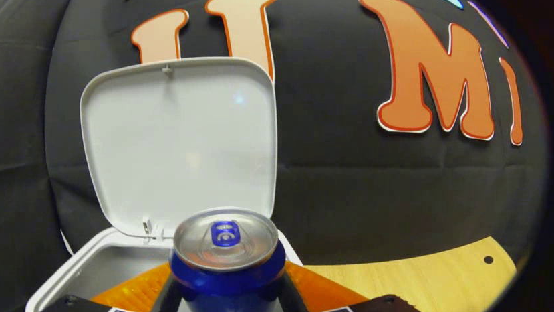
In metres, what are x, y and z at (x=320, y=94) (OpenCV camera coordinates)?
(0.079, -0.120, 0.353)

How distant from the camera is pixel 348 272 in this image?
494 millimetres

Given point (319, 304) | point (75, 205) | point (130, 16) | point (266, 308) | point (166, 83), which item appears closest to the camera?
point (319, 304)

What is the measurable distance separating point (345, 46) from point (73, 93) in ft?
2.109

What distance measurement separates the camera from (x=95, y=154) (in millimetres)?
170

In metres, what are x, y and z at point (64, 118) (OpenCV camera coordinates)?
(-0.539, -0.129, 0.342)

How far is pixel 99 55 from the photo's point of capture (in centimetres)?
35.3

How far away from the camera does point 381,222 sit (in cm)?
42.5

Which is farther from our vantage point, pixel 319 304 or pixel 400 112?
pixel 400 112

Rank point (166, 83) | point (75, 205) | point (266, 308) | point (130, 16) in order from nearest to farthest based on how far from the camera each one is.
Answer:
point (266, 308)
point (166, 83)
point (130, 16)
point (75, 205)

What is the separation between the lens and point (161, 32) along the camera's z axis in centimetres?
34.2

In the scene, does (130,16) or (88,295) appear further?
(130,16)

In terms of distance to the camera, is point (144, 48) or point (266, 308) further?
point (144, 48)

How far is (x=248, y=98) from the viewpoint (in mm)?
201

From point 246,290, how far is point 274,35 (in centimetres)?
40.1

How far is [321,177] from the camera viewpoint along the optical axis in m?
0.398

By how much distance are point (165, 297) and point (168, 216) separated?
15.0cm

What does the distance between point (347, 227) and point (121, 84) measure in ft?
1.612

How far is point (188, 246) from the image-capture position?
96 mm

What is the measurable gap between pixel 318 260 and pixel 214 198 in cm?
40.4

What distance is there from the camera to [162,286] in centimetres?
8.6

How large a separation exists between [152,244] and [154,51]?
0.428 m

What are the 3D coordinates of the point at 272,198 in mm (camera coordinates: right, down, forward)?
(-4, 52, 229)
